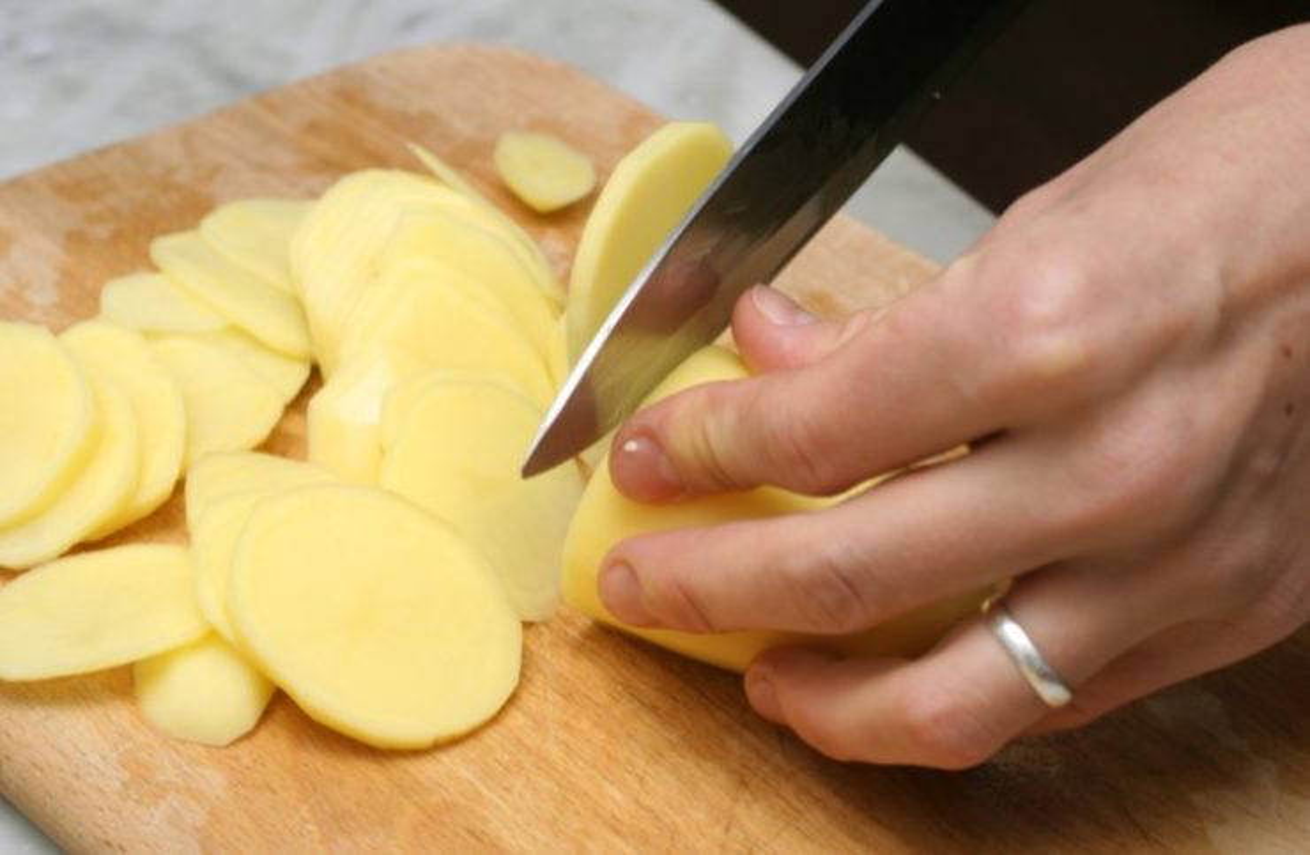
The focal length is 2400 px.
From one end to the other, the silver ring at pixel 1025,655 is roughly 20 mm.
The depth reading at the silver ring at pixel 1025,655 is 370 mm.
